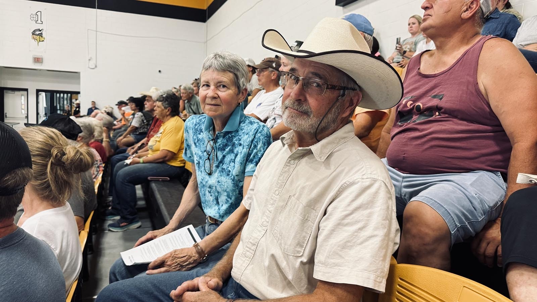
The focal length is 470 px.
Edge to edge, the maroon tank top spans 0.4m.
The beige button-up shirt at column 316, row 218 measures 0.6m across.
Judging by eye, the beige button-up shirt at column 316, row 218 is 1.6m from the camera.
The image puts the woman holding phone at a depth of 4.2m.
